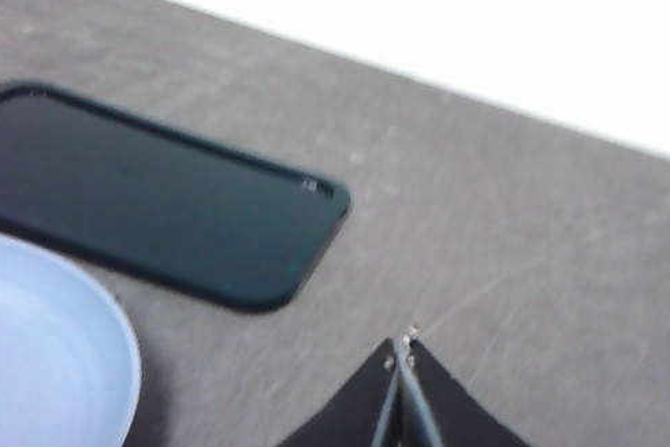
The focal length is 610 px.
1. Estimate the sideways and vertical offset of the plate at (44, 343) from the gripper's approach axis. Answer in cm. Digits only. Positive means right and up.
(-15.7, -7.0)
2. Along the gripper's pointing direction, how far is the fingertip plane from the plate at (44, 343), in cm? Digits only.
13.3
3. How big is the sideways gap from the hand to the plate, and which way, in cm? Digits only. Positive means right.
-15.7
